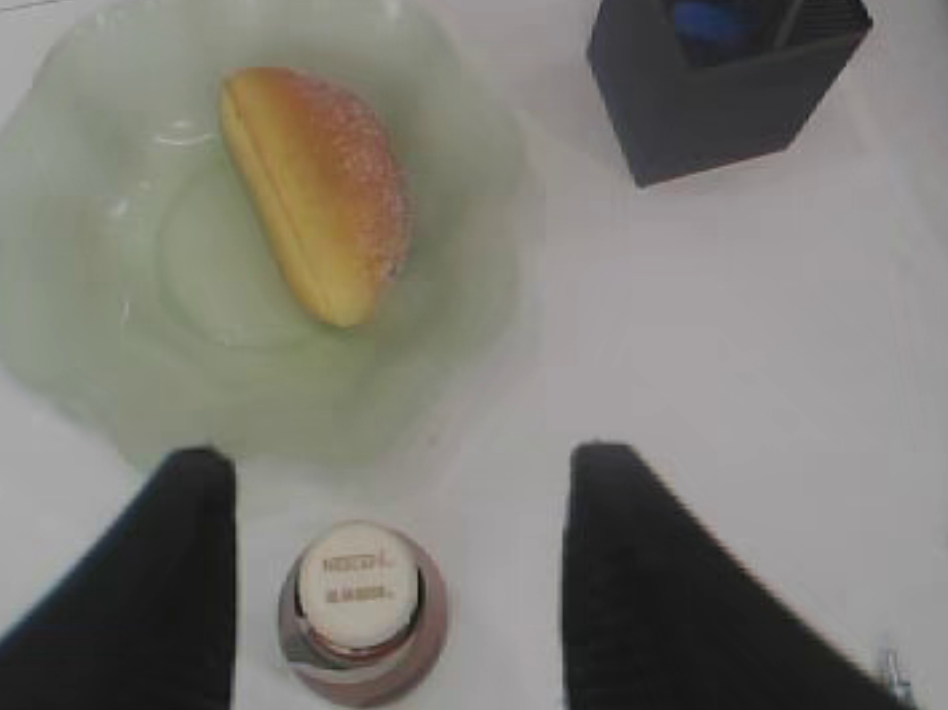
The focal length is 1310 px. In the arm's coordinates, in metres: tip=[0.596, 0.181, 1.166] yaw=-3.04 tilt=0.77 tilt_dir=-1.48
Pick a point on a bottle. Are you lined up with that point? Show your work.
Bottle: at (362, 609)
Spot straight below the gripper: (378, 695)
Gap right in the image ≈ -0.005 m
Gap up in the image ≈ 0.018 m
Image right, in the arm's axes = (cos(yaw), sin(yaw)) = (cos(-3.04), sin(-3.04)) = (-0.995, -0.101)
Image up, in the arm's axes = (-sin(yaw), cos(yaw)) = (0.101, -0.995)
Move = gap right · image right + gap up · image up = -0.005 · (-0.995, -0.101) + 0.018 · (0.101, -0.995) = (0.007, -0.017) m
New position = tip + move = (0.596, 0.181) + (0.007, -0.017) = (0.603, 0.164) m
Length of the move = √(0.007² + (-0.017)²) = 0.018 m
Lined up (within 0.02 m)? 0.018 < 0.02, so yes
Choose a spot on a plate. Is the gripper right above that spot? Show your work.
Plate: at (68, 242)
Spot straight below the gripper: (378, 695)
Gap right in the image ≈ -0.126 m
Gap up in the image ≈ 0.172 m
Image right, in the arm's axes = (cos(yaw), sin(yaw)) = (cos(-3.04), sin(-3.04)) = (-0.995, -0.101)
Image up, in the arm's axes = (-sin(yaw), cos(yaw)) = (0.101, -0.995)
Move = gap right · image right + gap up · image up = -0.126 · (-0.995, -0.101) + 0.172 · (0.101, -0.995) = (0.143, -0.158) m
New position = tip + move = (0.596, 0.181) + (0.143, -0.158) = (0.739, 0.023) m
Length of the move = √(0.143² + (-0.158)²) = 0.213 m
Lined up (within 0.02 m)? 0.213 ≥ 0.02, so no
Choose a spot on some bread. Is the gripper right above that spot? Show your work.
Bread: at (314, 194)
Spot straight below the gripper: (378, 695)
Gap right in the image ≈ -0.026 m
Gap up in the image ≈ 0.180 m
Image right, in the arm's axes = (cos(yaw), sin(yaw)) = (cos(-3.04), sin(-3.04)) = (-0.995, -0.101)
Image up, in the arm's axes = (-sin(yaw), cos(yaw)) = (0.101, -0.995)
Move = gap right · image right + gap up · image up = -0.026 · (-0.995, -0.101) + 0.180 · (0.101, -0.995) = (0.044, -0.176) m
New position = tip + move = (0.596, 0.181) + (0.044, -0.176) = (0.640, 0.005) m
Length of the move = √(0.044² + (-0.176)²) = 0.181 m
Lined up (within 0.02 m)? 0.181 ≥ 0.02, so no
